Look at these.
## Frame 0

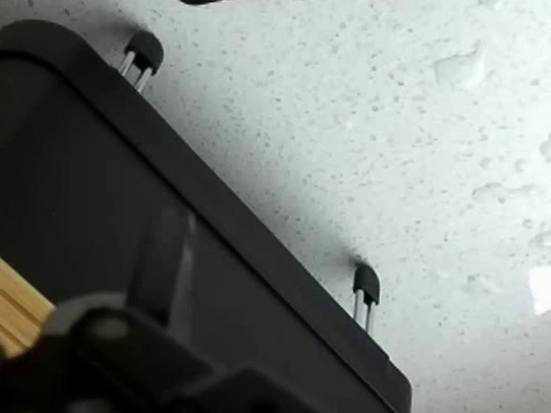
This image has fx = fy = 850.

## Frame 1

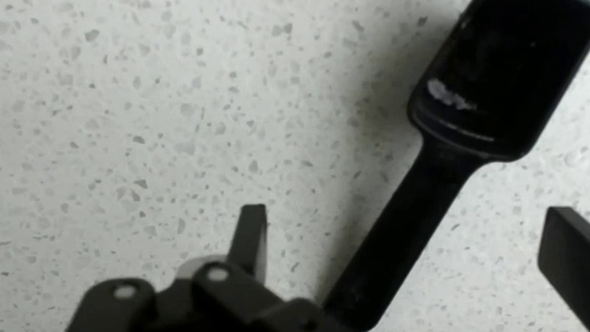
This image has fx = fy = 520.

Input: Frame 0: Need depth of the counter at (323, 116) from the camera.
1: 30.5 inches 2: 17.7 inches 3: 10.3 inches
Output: 2
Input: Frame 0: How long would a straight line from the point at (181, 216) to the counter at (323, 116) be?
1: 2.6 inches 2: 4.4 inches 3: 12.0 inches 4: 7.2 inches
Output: 3
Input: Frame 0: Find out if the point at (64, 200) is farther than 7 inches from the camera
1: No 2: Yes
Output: 2
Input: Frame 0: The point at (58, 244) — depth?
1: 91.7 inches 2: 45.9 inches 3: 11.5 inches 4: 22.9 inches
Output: 3
